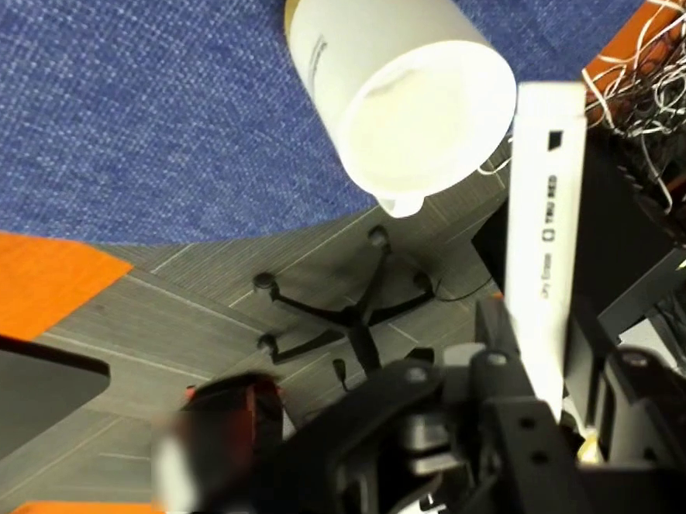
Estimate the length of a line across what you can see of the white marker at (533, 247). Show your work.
Real size ≈ 1.8 cm
Edges: (506, 245), (575, 251)
Size in pixels = √((575 - 506)² + (251 - 245)²) = 69 px
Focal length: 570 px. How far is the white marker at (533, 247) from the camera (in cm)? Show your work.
Depth = focal length × real size / size in pixels = 570 × 1.8 / 69 = 14.9 cm
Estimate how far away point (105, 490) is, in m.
2.529
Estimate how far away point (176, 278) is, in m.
1.574
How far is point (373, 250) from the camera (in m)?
1.821
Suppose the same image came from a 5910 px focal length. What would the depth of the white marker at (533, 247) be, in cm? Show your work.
Depth = focal length × real size / size in pixels = 5910 × 1.8 / 69 = 154.2 cm
